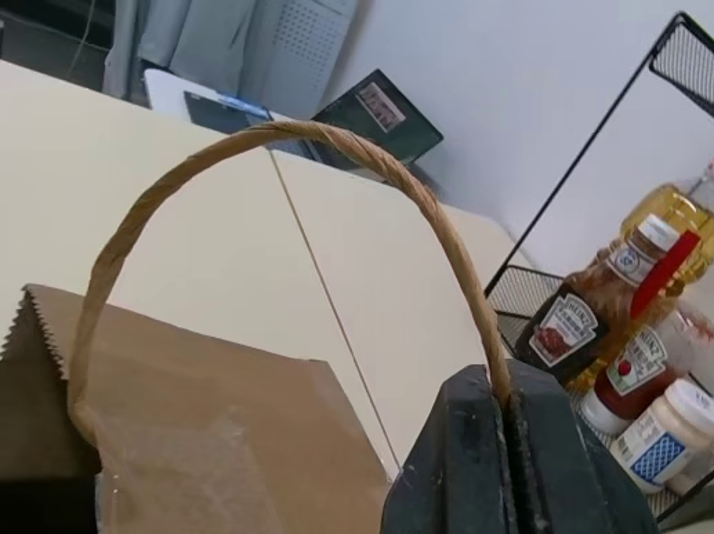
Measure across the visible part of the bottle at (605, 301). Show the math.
Real span: about 7.0 cm
Endpoints: (572, 273), (629, 321)
Apparent span = sqrt((629 - 572)^2 + (321 - 273)^2) = 75 px
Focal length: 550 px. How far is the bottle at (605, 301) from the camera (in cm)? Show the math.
Distance = focal length * real span / apparent span = 550 * 7.0 / 75 = 51.3 cm
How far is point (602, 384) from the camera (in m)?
0.535
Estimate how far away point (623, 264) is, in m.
0.488
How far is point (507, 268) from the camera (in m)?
0.583
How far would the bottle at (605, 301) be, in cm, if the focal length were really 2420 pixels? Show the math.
Distance = focal length * real span / apparent span = 2420 * 7.0 / 75 = 225.9 cm
